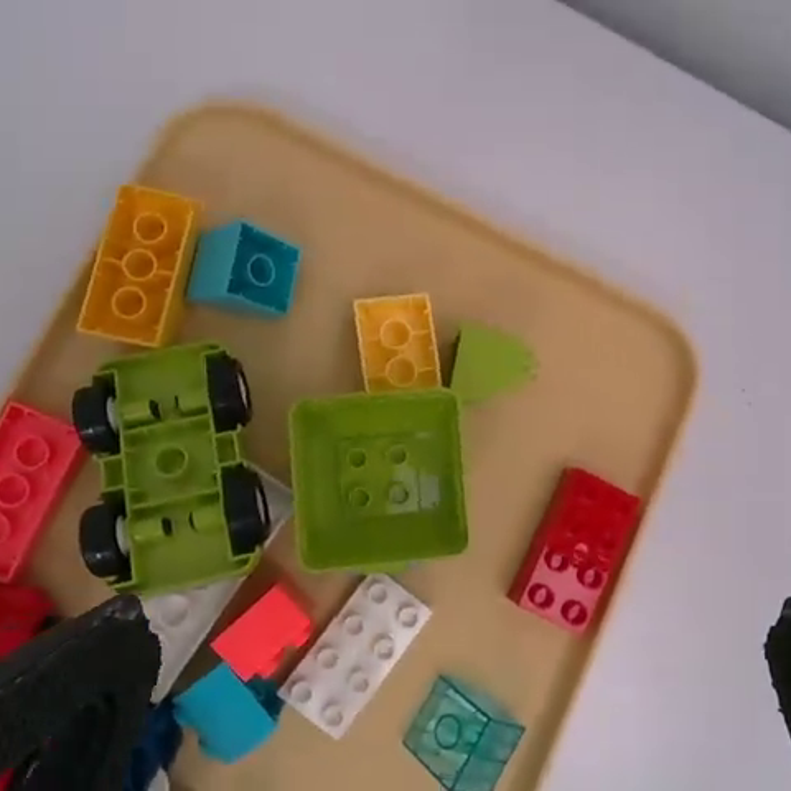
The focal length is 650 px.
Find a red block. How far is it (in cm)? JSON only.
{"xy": [574, 551], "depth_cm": 27.4}
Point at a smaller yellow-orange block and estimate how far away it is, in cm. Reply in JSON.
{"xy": [399, 345], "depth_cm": 27.3}
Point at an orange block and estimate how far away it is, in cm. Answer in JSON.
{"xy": [140, 264], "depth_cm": 26.4}
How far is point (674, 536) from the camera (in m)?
0.306
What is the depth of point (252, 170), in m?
0.293
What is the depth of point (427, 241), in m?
0.301
